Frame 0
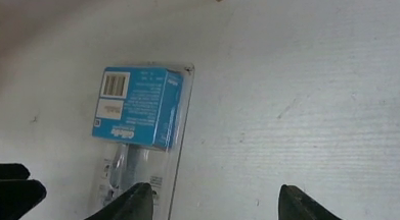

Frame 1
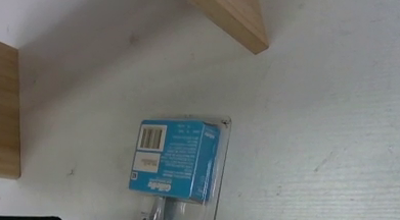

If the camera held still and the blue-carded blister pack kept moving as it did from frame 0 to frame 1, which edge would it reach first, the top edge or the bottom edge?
The bottom edge
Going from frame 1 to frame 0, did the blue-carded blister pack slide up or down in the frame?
Up
